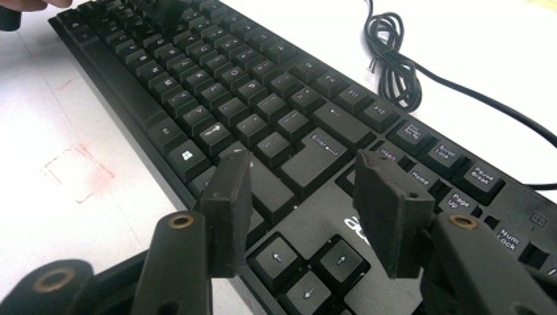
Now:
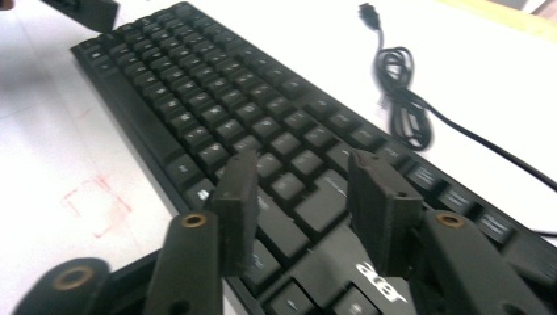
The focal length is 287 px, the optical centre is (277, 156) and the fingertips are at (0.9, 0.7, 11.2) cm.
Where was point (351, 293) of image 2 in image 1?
[339, 246]
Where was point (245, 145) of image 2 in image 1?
[229, 107]
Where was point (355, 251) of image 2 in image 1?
[343, 207]
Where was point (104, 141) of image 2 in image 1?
[85, 110]
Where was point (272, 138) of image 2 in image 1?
[258, 100]
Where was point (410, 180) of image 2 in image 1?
[398, 136]
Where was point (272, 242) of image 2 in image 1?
[257, 198]
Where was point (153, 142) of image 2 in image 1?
[135, 107]
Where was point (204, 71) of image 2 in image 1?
[188, 38]
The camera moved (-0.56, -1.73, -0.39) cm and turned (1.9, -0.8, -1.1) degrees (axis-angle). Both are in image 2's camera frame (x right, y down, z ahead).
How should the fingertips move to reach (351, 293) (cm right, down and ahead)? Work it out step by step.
Same point in image 1: (339, 246)
Lens distortion: small
Without the rotation = (339, 246) rotated by (-1.9, 0.8, 1.1) degrees = (342, 258)
Parallax in y = 258 - 293 = -35 px
Pixels from centre = 258 - 156 = 102 px
Depth = (focal length * move down - pixels from centre * move ahead) / parallax = (287 * (-1.73) - 102 * (-0.39)) / (-35) = (-496.51 - (-39.78)) / (-35) = -456.73 / (-35) = 13.0 cm
Right of the camera = (x - centre x) * depth / focal length = (351 - 277) * 13.0 / 287 = 3.4 cm
Down from the camera = (y - centre y) * depth / focal length = (293 - 156) * 13.0 / 287 = 6.2 cm
Offset = (right, down, depth) - fingertips = (3.4, 6.2, 13.0) - (0.9, 0.7, 11.2) = (2.5, 5.5, 1.8) cm
If I closed now, would that point be between the fingertips? no
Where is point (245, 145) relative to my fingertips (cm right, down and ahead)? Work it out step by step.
Same point in image 1: (229, 107)
Lens distortion: small
Without the rotation = (229, 107) rotated by (-1.9, 0.8, 1.1) degrees = (234, 116)
Parallax in y = 116 - 145 = -29 px
Pixels from centre = 116 - 156 = -40 px
Depth = (focal length * move down - pixels from centre * move ahead) / parallax = (287 * (-1.73) - (-40) * (-0.39)) / (-29) = (-496.51 - 15.6) / (-29) = -512.11 / (-29) = 17.7 cm
Right of the camera = (x - centre x) * depth / focal length = (245 - 277) * 17.7 / 287 = -2.0 cm
Down from the camera = (y - centre y) * depth / focal length = (145 - 156) * 17.7 / 287 = -0.7 cm
Offset = (right, down, depth) - fingertips = (-2.0, -0.7, 17.7) - (0.9, 0.7, 11.2) = (-2.9, -1.4, 6.5) cm
If I closed now, would that point be between the fingertips? no
